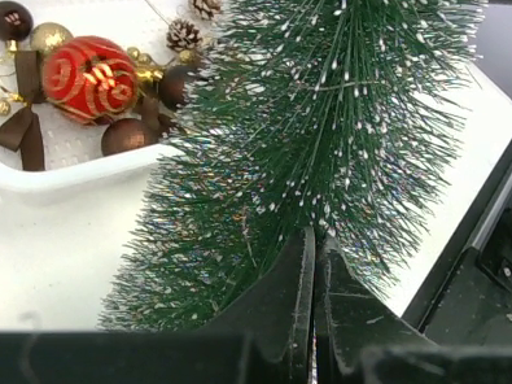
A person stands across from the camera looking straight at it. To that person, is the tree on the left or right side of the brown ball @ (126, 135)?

left

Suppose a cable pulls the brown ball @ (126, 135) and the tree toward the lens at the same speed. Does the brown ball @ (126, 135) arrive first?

no

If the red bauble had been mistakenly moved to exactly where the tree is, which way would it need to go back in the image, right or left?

left

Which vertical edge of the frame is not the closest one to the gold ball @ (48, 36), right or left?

right

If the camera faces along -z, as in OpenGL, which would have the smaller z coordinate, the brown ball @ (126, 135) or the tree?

the brown ball

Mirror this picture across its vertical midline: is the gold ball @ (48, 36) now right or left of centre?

right

